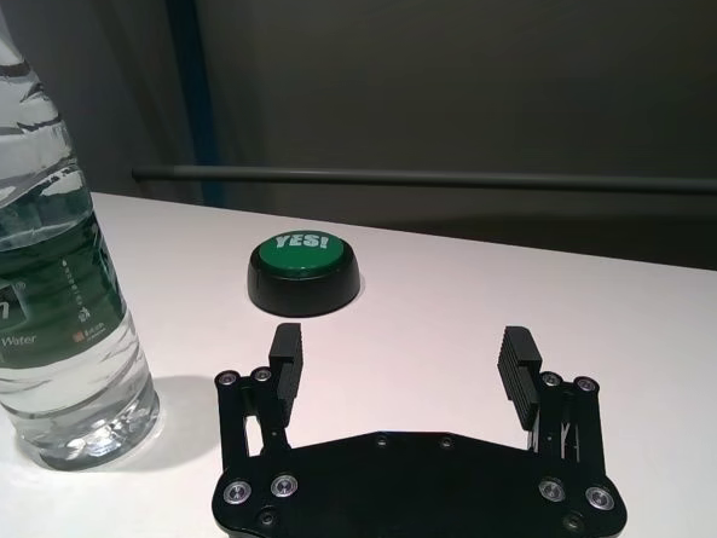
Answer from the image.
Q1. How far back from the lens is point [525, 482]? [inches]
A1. 4.0in.

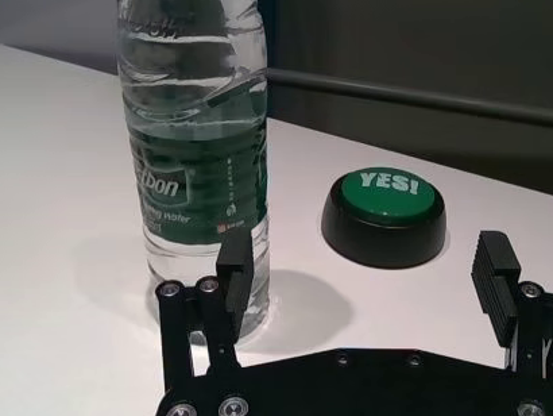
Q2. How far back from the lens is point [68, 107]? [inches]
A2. 22.1in.

